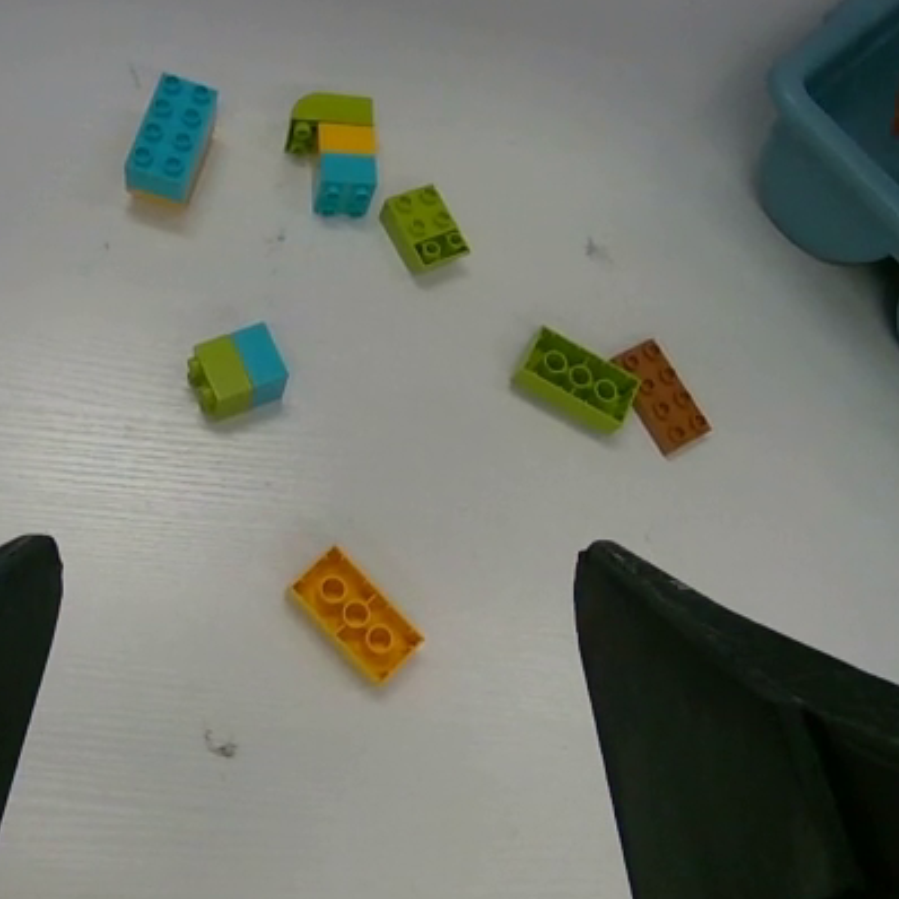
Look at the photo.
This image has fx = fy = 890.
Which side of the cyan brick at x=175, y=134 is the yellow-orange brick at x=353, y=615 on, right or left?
right
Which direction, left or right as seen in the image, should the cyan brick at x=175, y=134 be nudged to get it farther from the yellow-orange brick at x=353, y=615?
left
